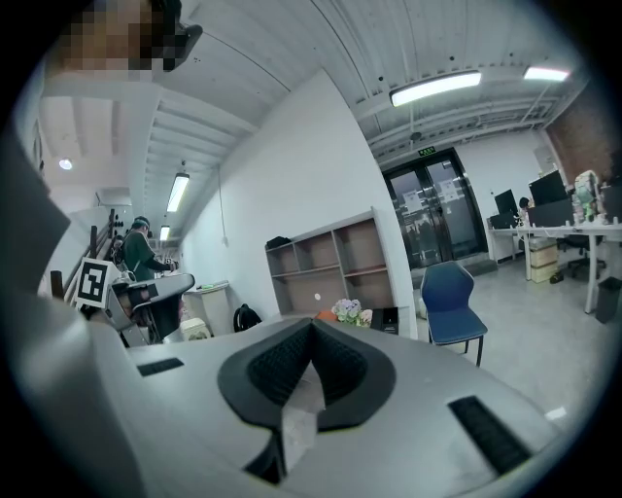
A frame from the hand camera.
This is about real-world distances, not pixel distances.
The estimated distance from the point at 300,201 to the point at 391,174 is 3.2 metres.
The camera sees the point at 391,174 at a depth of 3.1 metres.
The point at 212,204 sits 2.1 metres from the camera.
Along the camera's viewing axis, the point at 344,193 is 0.9 metres out.
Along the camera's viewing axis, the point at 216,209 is 2.0 metres out.
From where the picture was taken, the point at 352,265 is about 0.9 metres away.
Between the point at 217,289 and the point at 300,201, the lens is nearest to the point at 300,201.
